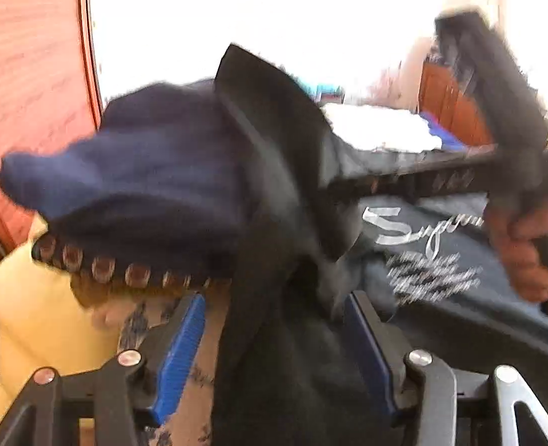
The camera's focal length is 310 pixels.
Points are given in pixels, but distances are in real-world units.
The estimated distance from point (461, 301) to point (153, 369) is 21.2cm.
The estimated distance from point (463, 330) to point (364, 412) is 9.5cm.
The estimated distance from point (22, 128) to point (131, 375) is 75.2cm.
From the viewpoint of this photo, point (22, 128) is 51.0cm away.
